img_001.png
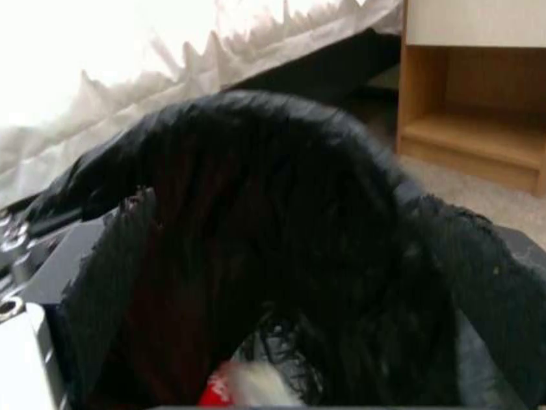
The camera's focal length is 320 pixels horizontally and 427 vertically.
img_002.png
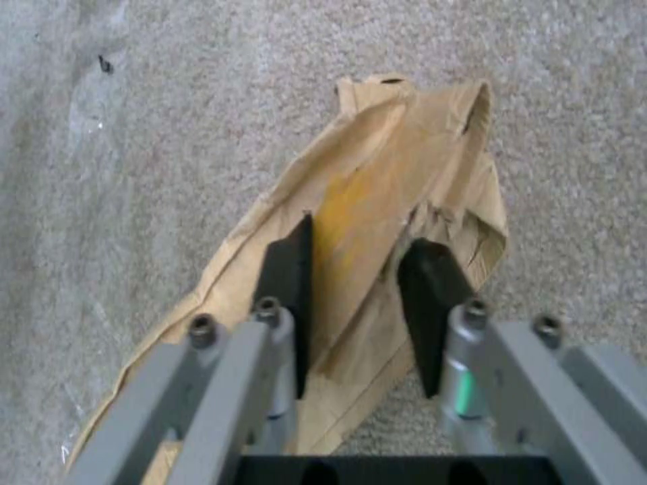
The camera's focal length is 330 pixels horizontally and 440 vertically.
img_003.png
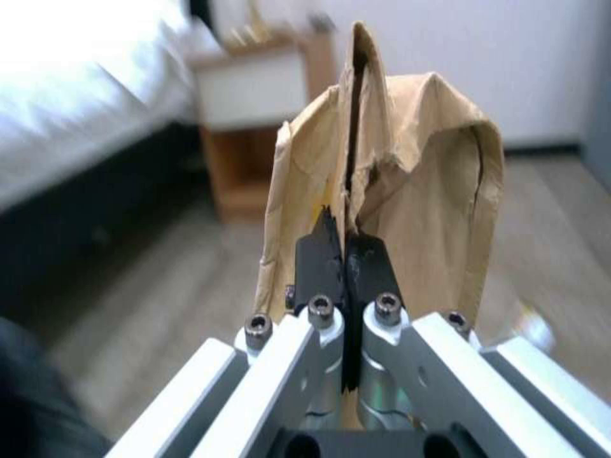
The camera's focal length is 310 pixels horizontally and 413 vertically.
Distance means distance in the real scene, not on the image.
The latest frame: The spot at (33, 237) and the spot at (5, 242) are forty-nine millimetres apart.
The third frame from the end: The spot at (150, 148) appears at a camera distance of two hundred millimetres.
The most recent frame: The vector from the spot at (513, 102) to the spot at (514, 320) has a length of seven hundred eighty-two millimetres.
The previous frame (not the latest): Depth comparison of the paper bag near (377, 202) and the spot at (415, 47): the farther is the spot at (415, 47).
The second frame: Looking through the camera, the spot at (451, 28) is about one hundred sixty-five millimetres away.
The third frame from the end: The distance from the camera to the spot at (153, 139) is two hundred millimetres.
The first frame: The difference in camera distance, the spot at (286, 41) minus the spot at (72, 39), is two hundred ninety-two millimetres.
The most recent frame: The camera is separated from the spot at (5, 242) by six hundred nine millimetres.
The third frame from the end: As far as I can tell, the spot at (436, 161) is one thousand twenty-four millimetres from the camera.
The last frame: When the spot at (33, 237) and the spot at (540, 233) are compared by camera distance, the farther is the spot at (540, 233).
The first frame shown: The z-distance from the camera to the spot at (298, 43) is seven hundred sixty-four millimetres.
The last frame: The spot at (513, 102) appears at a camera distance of one thousand ninety-five millimetres.
